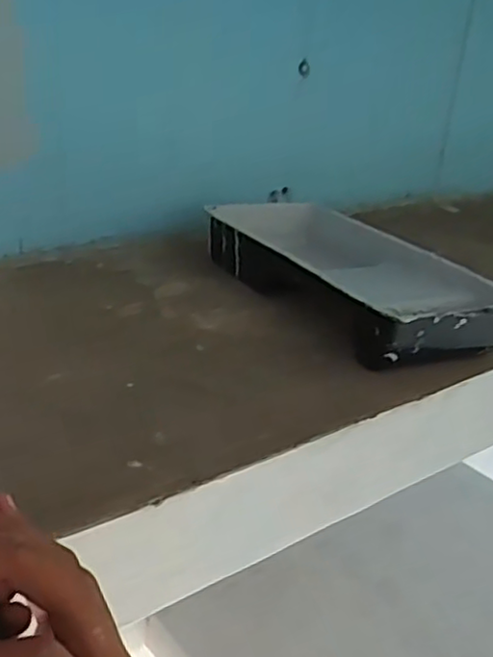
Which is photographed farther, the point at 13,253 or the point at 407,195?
the point at 407,195

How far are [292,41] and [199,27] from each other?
0.392 feet

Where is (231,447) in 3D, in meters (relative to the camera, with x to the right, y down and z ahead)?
(-0.010, 0.077, 0.443)

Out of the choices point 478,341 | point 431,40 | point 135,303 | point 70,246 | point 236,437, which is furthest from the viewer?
point 431,40

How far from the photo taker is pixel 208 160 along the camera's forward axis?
2.834ft

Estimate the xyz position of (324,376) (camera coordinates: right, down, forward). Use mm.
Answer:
(60, 38, 546)

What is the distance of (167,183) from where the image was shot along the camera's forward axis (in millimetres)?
832

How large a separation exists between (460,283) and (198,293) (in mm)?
240

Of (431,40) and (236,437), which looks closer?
(236,437)

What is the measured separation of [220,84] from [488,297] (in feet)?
1.377

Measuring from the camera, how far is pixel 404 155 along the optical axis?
3.381ft

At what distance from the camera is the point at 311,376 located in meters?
0.544

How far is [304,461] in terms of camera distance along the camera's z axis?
46.3 centimetres

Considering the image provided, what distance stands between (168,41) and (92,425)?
0.512 meters

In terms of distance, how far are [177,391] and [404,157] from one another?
65.9cm

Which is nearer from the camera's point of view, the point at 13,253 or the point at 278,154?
the point at 13,253

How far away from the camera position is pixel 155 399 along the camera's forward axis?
492 mm

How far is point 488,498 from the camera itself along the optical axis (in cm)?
129.7

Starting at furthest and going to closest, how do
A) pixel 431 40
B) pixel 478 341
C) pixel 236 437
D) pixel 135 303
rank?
pixel 431 40 → pixel 135 303 → pixel 478 341 → pixel 236 437

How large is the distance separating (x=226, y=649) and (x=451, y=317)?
0.612 metres

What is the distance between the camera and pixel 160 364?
55.0 centimetres

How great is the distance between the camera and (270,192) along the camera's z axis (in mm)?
908

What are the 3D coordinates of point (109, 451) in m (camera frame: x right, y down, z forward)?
(-0.085, 0.076, 0.421)
